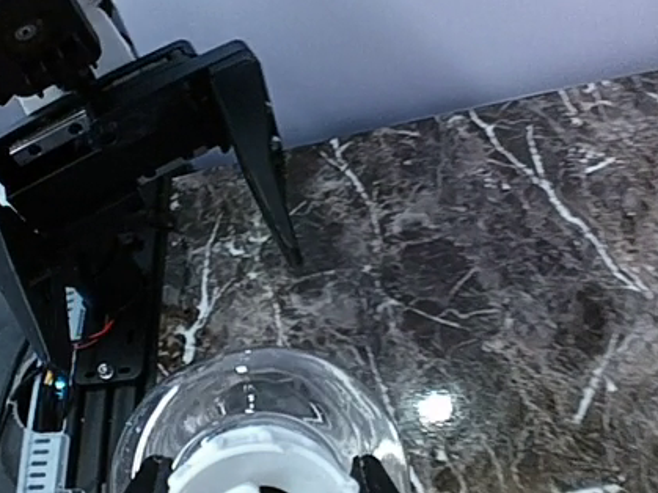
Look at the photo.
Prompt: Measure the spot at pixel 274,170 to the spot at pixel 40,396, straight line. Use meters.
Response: 0.384 m

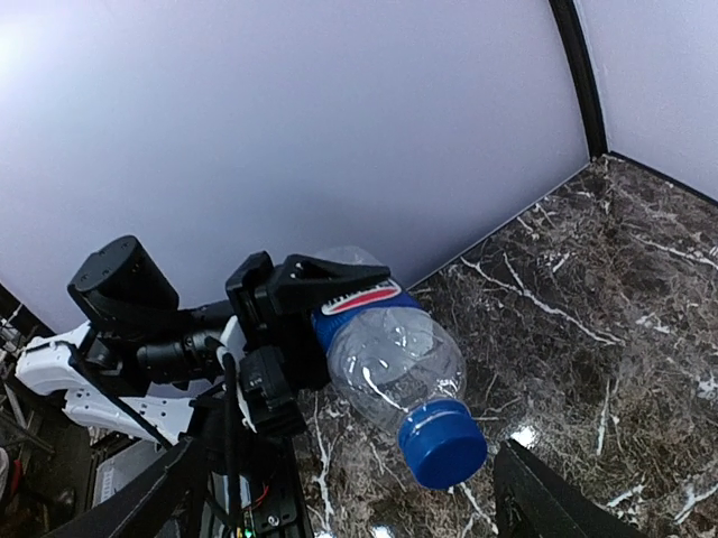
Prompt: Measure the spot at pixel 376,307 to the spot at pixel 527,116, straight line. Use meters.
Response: 0.524 m

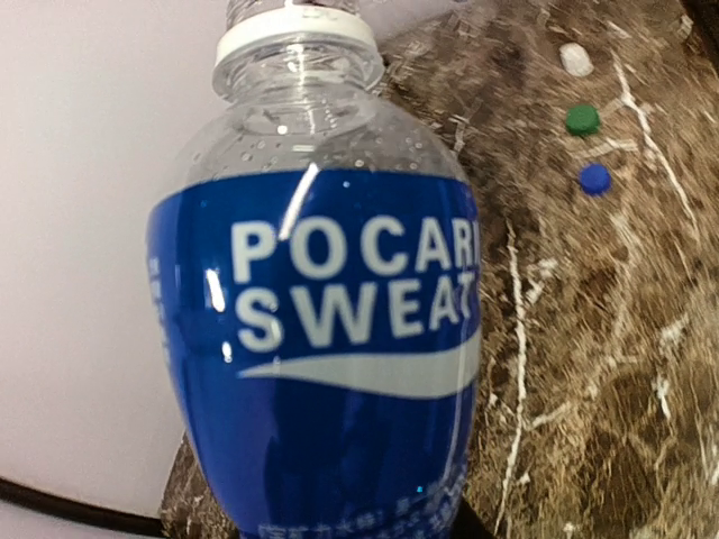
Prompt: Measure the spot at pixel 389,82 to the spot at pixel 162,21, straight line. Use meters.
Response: 0.454 m

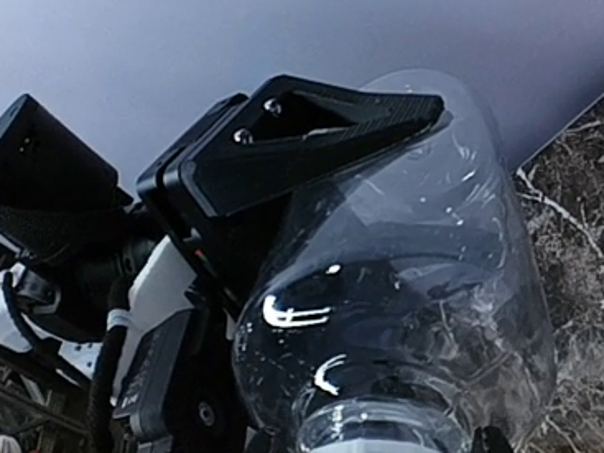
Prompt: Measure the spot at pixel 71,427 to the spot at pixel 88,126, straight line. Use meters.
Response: 3.246 m

